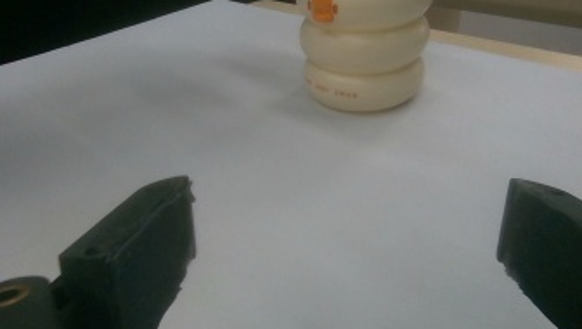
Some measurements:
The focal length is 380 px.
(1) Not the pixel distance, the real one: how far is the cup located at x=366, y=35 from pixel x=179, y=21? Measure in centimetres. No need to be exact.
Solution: Around 36 centimetres, point to point.
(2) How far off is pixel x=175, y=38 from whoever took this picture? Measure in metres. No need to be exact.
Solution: Approximately 0.48 metres.
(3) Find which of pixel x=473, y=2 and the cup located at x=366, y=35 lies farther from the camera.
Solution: The more distant is pixel x=473, y=2.
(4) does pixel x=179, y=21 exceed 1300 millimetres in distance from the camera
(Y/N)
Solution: N
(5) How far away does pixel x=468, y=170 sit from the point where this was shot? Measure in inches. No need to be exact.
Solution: It's 9 inches away.
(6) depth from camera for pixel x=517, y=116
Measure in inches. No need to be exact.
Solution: About 11 inches.
